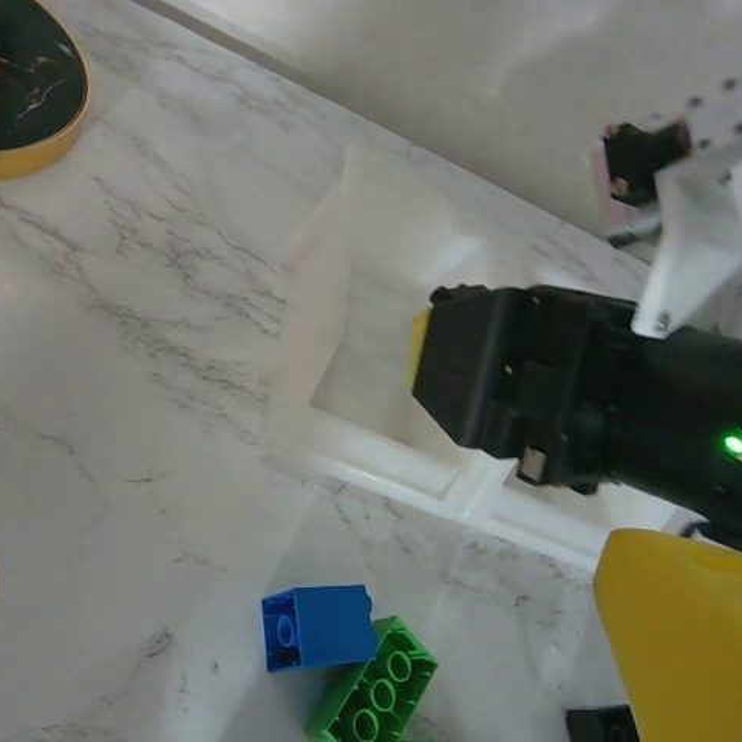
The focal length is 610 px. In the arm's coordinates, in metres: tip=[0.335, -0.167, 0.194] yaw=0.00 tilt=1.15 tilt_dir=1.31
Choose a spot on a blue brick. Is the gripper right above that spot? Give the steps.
Blue brick: at (317, 626)
Going straight down, the gripper lands at: (52, 663)
Offset right in the picture ≈ 0.100 m
Offset up in the picture ≈ 0.018 m
Picture right, in the arm's axes = (cos(yaw), sin(yaw)) = (cos(0.00), sin(0.00)) = (1.000, 0.000)
Picture up, in the arm's axes = (-sin(yaw), cos(yaw)) = (0.000, 1.000)
Move = offset right × picture right + offset up × picture up = 0.100 × (1.000, 0.000) + 0.018 × (0.000, 1.000) = (0.100, 0.018) m
New position = tip + move = (0.335, -0.167) + (0.100, 0.018) = (0.435, -0.149) m
Length of the move = √(0.100² + 0.018²) = 0.102 m
Lined up (within 0.02 m)? 0.102 ≥ 0.02, so no
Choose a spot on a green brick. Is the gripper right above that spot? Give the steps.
Green brick: at (370, 704)
Going straight down, the gripper lands at: (52, 663)
Offset right in the picture ≈ 0.134 m
Offset up in the picture ≈ -0.009 m
Picture right, in the arm's axes = (cos(yaw), sin(yaw)) = (cos(0.00), sin(0.00)) = (1.000, 0.000)
Picture up, in the arm's axes = (-sin(yaw), cos(yaw)) = (0.000, 1.000)
Move = offset right × picture right + offset up × picture up = 0.134 × (1.000, 0.000) + (-0.009) × (0.000, 1.000) = (0.134, -0.009) m
New position = tip + move = (0.335, -0.167) + (0.134, -0.009) = (0.469, -0.176) m
Length of the move = √(0.134² + (-0.009)²) = 0.134 m
Lined up (within 0.02 m)? 0.134 ≥ 0.02, so no
